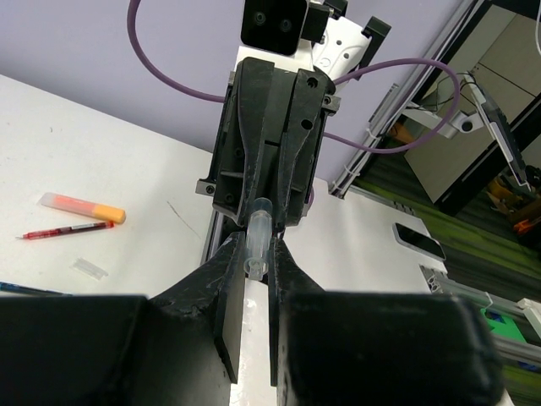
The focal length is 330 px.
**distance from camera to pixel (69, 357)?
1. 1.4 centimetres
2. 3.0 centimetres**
2

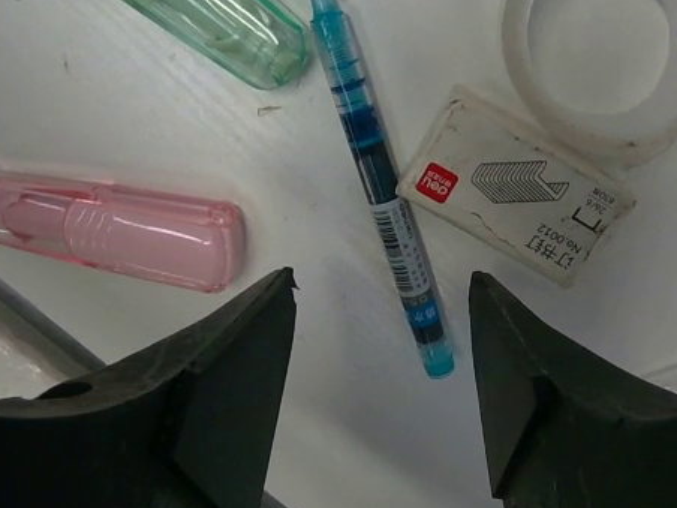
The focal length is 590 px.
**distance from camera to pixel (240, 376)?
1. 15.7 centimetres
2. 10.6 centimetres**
2

